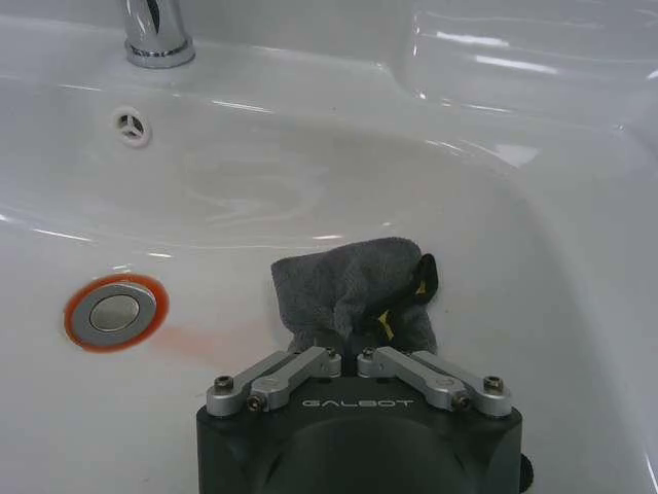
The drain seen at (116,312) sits 29.0 cm from the camera.
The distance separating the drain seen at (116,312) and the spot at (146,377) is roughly 5.6 cm.
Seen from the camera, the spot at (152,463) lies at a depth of 23.3 cm.
